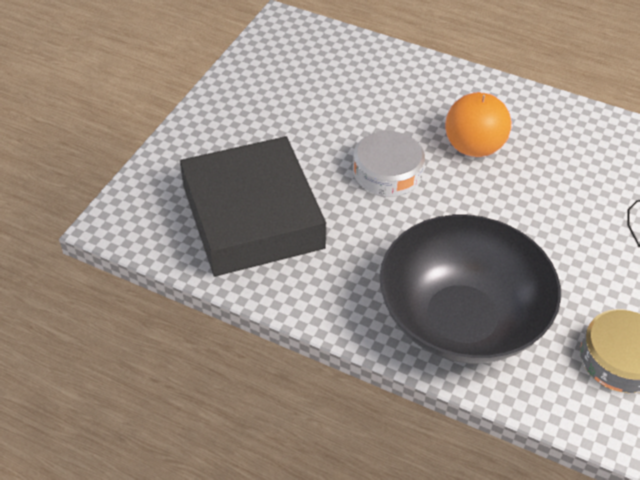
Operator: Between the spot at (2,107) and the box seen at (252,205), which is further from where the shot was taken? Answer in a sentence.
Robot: In this photo, of the box seen at (252,205) and the spot at (2,107), the more distant one is the spot at (2,107).
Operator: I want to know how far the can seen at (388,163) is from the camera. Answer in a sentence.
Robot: In this image, the depth of the can seen at (388,163) is roughly 3.6 ft.
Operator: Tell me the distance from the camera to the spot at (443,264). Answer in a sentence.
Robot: The spot at (443,264) lies at roughly 3.4 ft from the camera.
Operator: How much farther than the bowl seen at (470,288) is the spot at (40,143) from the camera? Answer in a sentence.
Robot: Along the viewing axis, the spot at (40,143) lies beyond the bowl seen at (470,288) by 3.8 ft.
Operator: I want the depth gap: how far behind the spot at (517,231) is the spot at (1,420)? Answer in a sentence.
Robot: Compared with the spot at (517,231), the spot at (1,420) is farther from the lens by 2.3 ft.
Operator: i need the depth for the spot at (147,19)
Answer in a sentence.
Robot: The distance between the lens and the spot at (147,19) is 8.2 ft.
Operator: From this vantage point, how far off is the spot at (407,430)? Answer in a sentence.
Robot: The scene depth at the spot at (407,430) is 5.6 ft.
